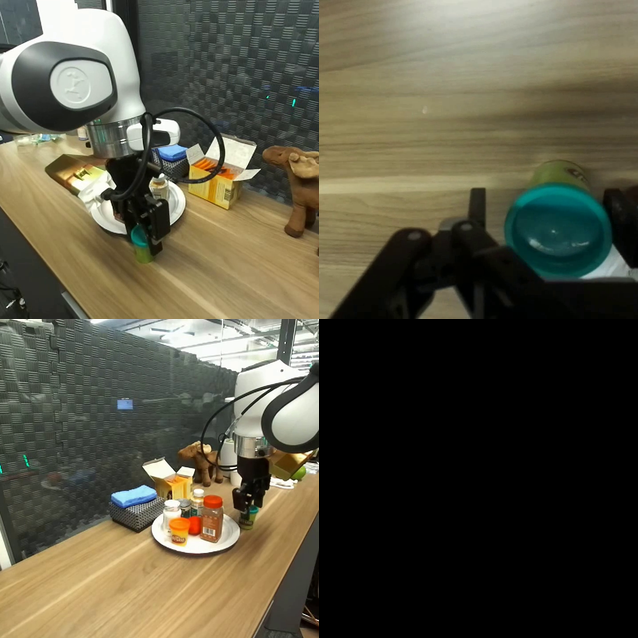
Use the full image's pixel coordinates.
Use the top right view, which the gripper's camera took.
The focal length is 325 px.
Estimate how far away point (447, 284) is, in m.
0.118
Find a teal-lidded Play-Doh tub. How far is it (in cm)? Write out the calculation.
Pixel: (558, 235)
Opposite edges: (527, 189), (602, 262)
Size in the image = sqrt((602 - 527)^2 + (262 - 189)^2) = 105 px
Physical size ≈ 5.1 cm
Distance from the camera = focal length * physical size / size in the image = 325 * 5.1 / 105 = 15.8 cm
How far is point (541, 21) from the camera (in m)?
0.176
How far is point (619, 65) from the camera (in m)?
0.175
